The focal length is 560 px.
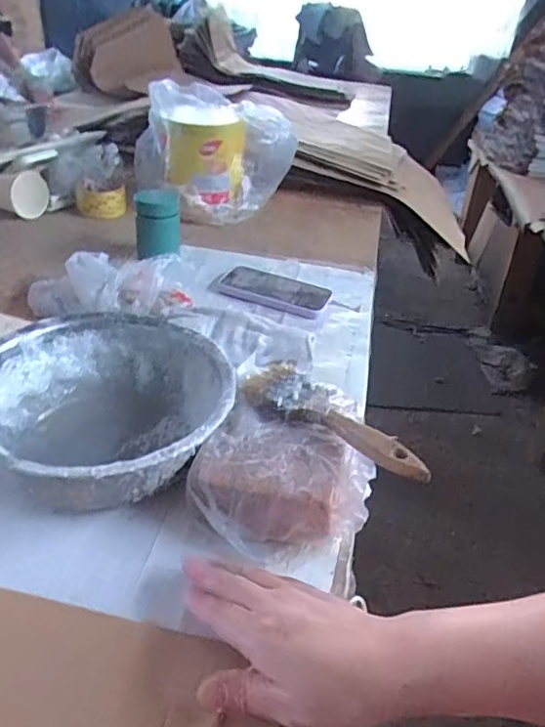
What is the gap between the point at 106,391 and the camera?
0.566 m

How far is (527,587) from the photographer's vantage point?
132.5 centimetres

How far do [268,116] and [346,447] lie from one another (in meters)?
0.762

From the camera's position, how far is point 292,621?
0.319 m

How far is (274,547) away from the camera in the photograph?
42.3 cm

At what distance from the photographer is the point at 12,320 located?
2.187 ft

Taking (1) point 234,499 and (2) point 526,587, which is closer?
(1) point 234,499

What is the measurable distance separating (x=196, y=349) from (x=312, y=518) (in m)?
0.212

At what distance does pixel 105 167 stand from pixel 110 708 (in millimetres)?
938

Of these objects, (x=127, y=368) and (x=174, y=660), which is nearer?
(x=174, y=660)

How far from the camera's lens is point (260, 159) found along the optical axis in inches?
38.55

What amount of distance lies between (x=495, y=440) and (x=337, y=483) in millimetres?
1234

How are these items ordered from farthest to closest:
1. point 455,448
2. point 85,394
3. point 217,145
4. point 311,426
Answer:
point 455,448, point 217,145, point 85,394, point 311,426

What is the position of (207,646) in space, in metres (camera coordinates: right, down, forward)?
(-0.041, 0.178, 0.352)

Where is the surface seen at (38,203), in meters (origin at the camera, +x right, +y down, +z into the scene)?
(-0.397, -0.271, 0.950)

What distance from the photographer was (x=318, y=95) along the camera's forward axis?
7.207 feet

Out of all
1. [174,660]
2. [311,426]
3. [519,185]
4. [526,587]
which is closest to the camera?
[174,660]

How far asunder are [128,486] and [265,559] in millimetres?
116

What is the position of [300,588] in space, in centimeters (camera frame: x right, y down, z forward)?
(1.8, 14.2, 35.3)

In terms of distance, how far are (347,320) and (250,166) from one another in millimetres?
395

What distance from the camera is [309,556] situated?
42.4 cm

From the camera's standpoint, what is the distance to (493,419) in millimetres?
1551
